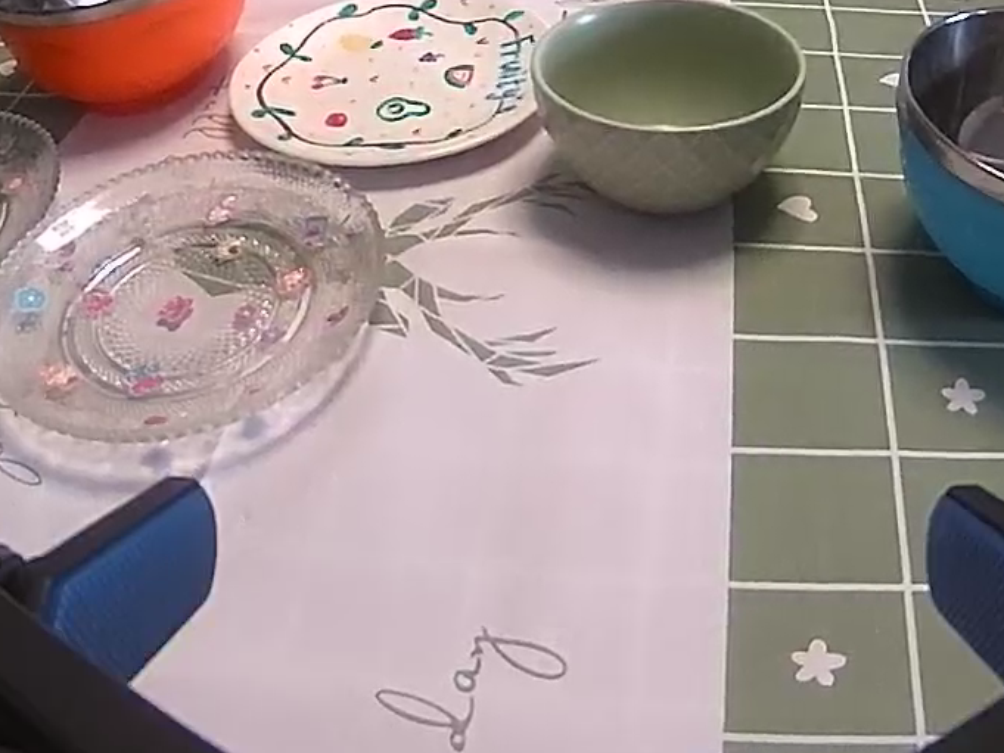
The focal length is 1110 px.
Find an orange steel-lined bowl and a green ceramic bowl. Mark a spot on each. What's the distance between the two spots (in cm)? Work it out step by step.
Orange steel-lined bowl: at (114, 5), depth ~ 41.9 cm
Green ceramic bowl: at (670, 78), depth ~ 43.3 cm
Difference in the image plane ~ 22.8 cm
Depth difference = 43.3 - 41.9 = 1.4 cm
Straight-line distance = sqrt(difference in the image plane**2 + depth difference**2) = sqrt(22.8**2 + 1.4**2) = 22.8 cm
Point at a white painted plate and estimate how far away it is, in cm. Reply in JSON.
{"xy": [375, 78], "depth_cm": 48.2}
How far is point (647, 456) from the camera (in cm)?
31.7
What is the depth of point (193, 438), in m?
0.326
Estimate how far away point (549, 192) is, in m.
0.420
